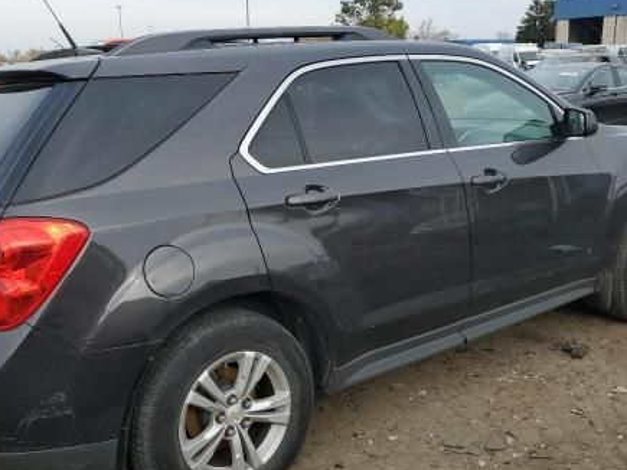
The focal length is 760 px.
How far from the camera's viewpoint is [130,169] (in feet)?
8.54

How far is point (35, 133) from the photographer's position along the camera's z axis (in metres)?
2.54

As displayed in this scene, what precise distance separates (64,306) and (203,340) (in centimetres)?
51

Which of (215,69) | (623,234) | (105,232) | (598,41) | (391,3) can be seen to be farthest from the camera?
(598,41)

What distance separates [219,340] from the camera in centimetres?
268

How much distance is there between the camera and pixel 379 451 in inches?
130

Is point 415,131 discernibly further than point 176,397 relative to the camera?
Yes

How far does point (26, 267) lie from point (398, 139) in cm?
172

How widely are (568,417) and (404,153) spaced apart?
1.46m

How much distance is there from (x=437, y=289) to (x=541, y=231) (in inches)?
30.8

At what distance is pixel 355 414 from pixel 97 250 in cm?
172

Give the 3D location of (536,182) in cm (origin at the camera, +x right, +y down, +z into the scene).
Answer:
(112, -26, 386)

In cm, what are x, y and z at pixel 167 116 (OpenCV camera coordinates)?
(-53, -43, 276)

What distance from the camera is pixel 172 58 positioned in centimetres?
287

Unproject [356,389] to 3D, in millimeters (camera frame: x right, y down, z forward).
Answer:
(224, 804, 3917)

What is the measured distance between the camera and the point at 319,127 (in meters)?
3.14

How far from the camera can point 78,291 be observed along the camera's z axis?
94.6 inches

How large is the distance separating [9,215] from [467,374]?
8.51 ft

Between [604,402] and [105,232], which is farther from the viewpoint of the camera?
[604,402]

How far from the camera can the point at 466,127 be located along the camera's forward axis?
12.2 feet

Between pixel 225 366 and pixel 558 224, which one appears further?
pixel 558 224

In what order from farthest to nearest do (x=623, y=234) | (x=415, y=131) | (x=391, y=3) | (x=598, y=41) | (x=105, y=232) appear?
(x=598, y=41), (x=391, y=3), (x=623, y=234), (x=415, y=131), (x=105, y=232)

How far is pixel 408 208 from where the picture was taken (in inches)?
129
